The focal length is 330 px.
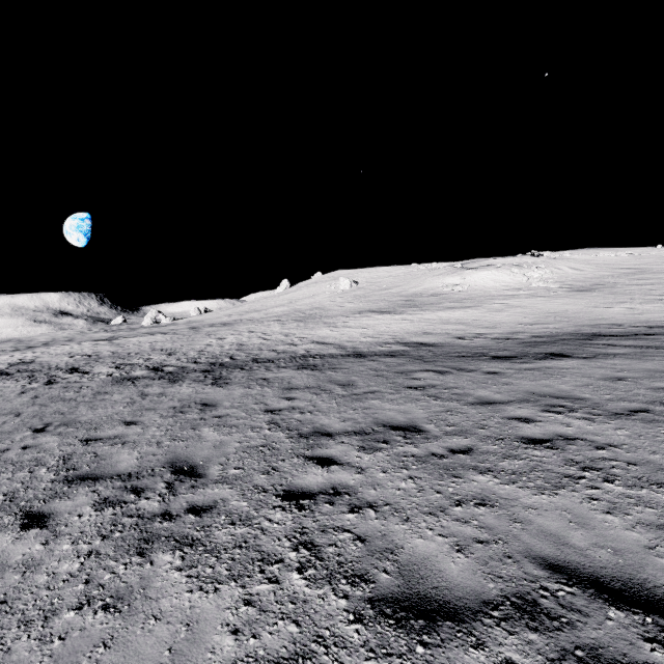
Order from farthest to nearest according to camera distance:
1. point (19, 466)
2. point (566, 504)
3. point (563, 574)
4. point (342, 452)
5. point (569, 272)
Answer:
point (569, 272) > point (19, 466) > point (342, 452) > point (566, 504) > point (563, 574)

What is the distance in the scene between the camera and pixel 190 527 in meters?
4.17

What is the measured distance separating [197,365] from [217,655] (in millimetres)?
15758

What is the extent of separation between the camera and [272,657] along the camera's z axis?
254 centimetres

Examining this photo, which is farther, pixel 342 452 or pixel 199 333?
pixel 199 333

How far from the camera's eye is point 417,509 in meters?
4.14

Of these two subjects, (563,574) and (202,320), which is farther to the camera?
(202,320)

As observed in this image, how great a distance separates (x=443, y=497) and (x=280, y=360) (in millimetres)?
12851

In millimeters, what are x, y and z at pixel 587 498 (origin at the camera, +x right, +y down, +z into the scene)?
(3144, 2047, 4082)

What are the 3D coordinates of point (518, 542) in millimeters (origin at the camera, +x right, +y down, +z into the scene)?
(1952, 2202, 3480)

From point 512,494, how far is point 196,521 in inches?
161

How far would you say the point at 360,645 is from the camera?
8.43 ft

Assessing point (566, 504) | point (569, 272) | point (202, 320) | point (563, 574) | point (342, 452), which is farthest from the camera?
point (202, 320)

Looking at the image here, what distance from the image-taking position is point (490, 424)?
21.5ft

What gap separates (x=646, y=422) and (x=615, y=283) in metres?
36.9

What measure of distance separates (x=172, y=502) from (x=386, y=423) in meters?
4.17

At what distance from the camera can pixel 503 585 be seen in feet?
9.79

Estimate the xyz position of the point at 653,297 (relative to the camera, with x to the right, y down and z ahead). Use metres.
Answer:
(25.55, -2.77, 26.42)

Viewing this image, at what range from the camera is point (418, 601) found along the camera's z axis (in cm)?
290

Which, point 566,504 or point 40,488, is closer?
point 566,504

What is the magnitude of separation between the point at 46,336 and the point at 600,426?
8177 centimetres

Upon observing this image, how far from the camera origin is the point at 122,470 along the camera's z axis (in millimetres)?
5910

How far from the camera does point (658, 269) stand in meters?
38.3
